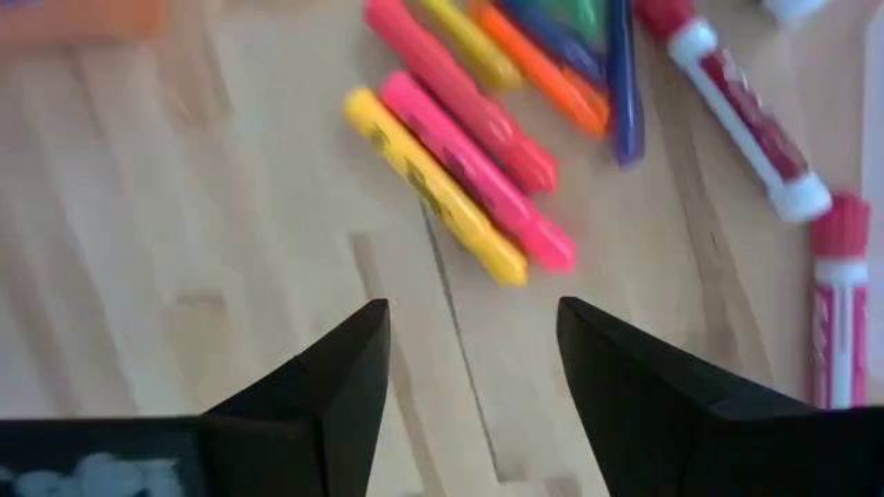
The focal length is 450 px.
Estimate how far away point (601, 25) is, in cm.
19.9
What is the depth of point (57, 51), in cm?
26.0
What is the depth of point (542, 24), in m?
0.202
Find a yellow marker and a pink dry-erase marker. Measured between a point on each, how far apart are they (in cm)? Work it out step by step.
Yellow marker: pixel (369, 116), depth ≈ 21.5 cm
Pink dry-erase marker: pixel (544, 240), depth ≈ 21.2 cm
Gap across the image ≈ 10.2 cm
Depth gap = 21.5 - 21.2 = 0.3 cm
Distance = sqrt(gap across the image^2 + depth gap^2) = sqrt(10.2^2 + 0.3^2) = 10.2 cm
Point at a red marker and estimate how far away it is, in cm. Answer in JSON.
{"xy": [799, 195], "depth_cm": 18.4}
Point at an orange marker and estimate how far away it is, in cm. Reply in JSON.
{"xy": [578, 98], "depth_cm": 20.1}
